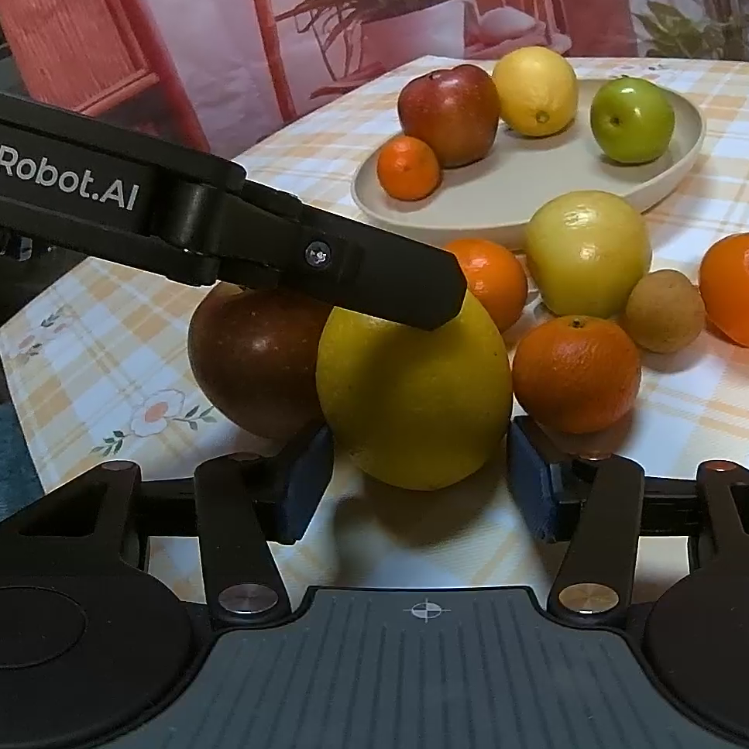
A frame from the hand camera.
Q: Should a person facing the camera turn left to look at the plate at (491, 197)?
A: Yes.
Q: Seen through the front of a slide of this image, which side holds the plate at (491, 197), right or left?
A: Right.
